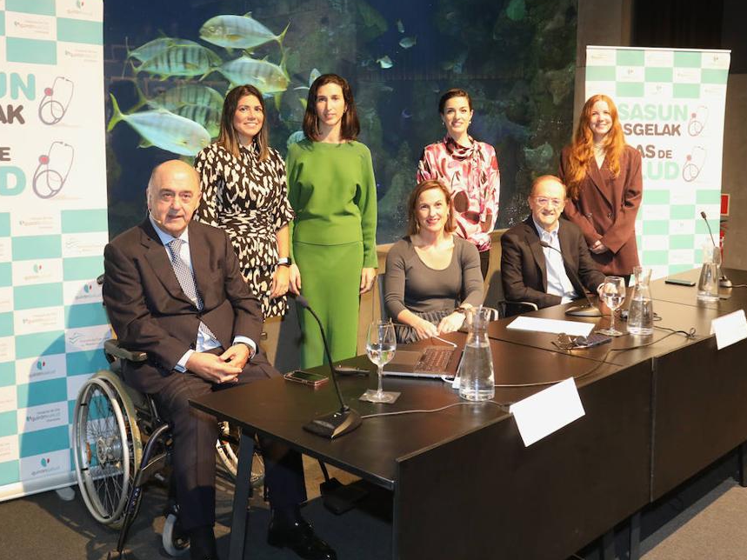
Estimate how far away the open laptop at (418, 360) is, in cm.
214.5
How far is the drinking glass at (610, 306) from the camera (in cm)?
263.9
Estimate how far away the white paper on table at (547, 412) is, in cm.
184.3
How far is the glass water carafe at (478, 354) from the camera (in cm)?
187.1
